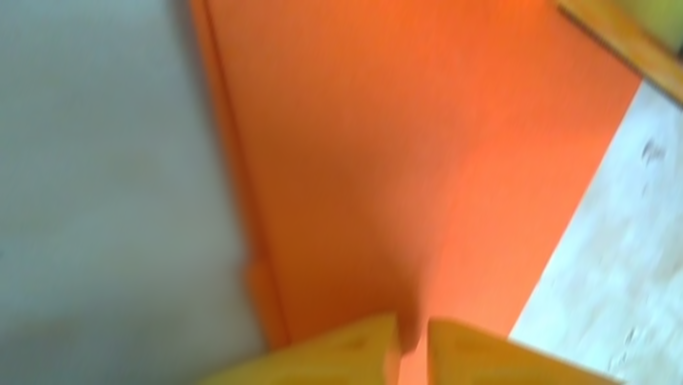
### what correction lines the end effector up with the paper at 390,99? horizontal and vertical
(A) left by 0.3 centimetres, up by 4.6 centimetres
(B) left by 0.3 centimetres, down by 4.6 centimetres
A

